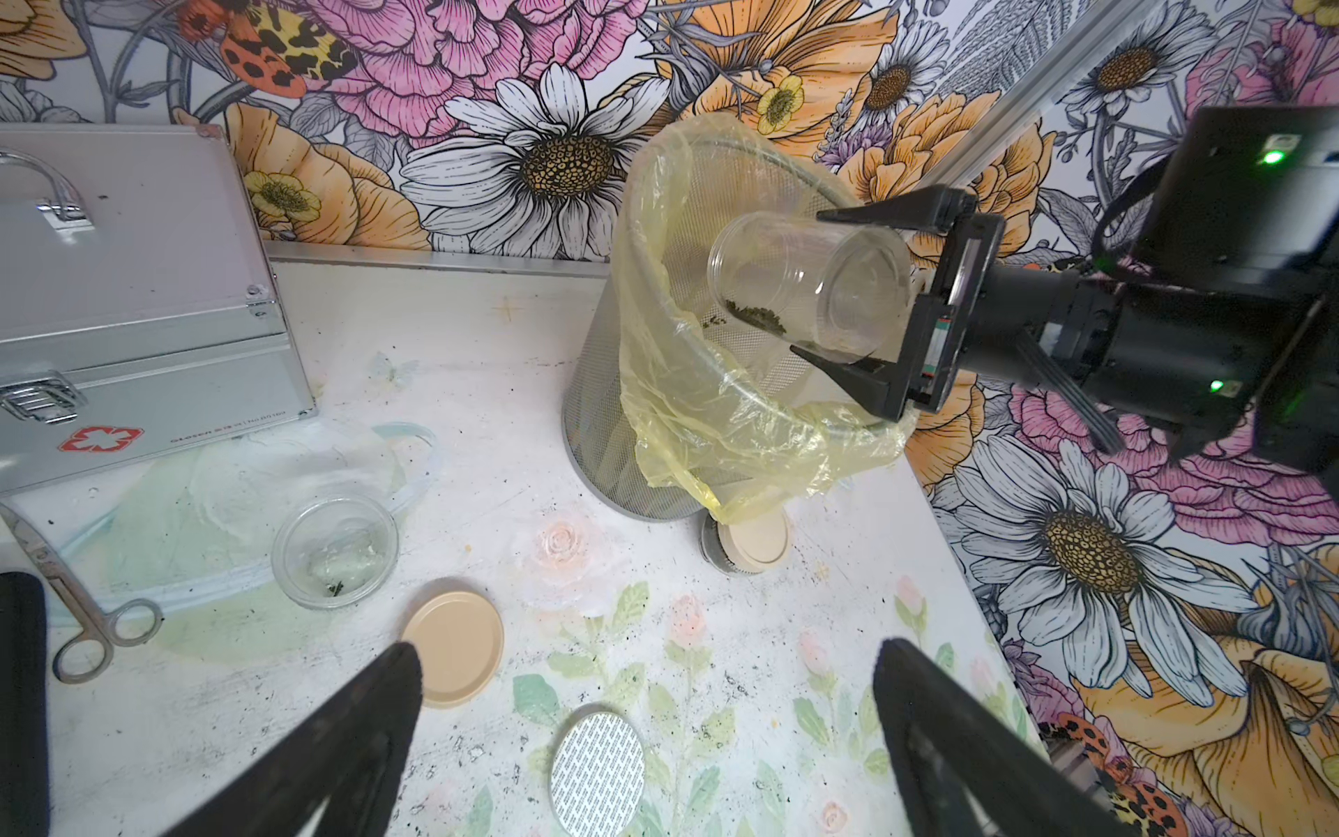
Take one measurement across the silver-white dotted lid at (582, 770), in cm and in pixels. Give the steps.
Real size ~ 8.0 cm
Opposite edges: (549, 770), (644, 770)
Apparent size = 644 - 549 = 95 px
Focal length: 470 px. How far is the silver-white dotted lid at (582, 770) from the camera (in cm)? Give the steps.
Distance = focal length * real size / apparent size = 470 * 8.0 / 95 = 39.6 cm
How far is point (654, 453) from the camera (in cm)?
33.1
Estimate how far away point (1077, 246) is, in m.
0.605
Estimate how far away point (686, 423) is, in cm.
29.0
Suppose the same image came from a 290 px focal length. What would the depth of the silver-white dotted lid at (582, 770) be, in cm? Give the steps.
Distance = focal length * real size / apparent size = 290 * 8.0 / 95 = 24.4 cm
